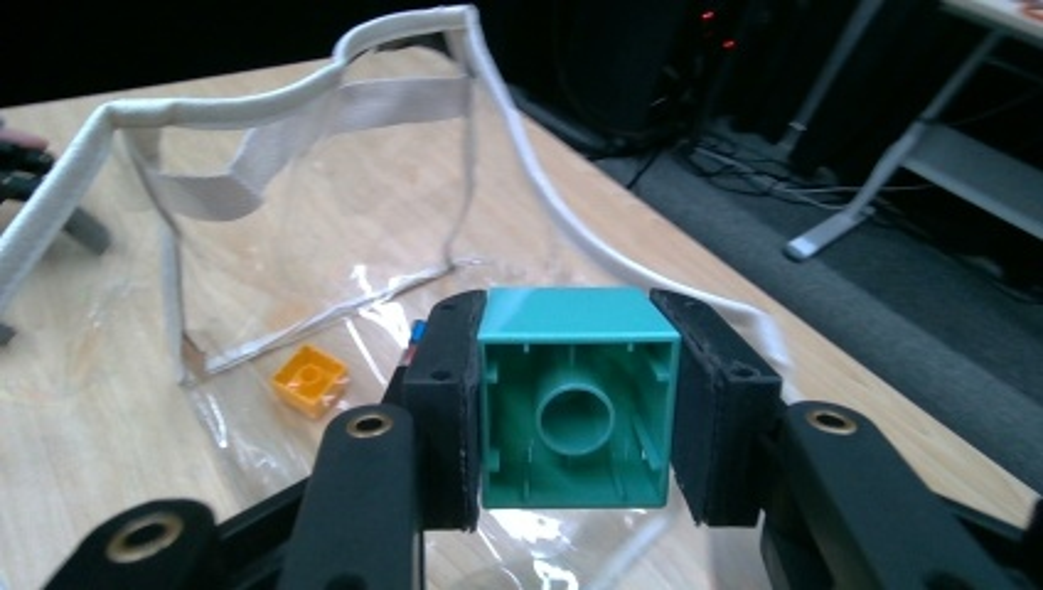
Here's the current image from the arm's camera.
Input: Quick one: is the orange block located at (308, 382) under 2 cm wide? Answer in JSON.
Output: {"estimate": false}
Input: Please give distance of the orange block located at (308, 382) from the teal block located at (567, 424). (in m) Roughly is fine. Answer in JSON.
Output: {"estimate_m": 0.26}
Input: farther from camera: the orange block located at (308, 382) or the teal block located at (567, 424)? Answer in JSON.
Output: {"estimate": "orange block"}
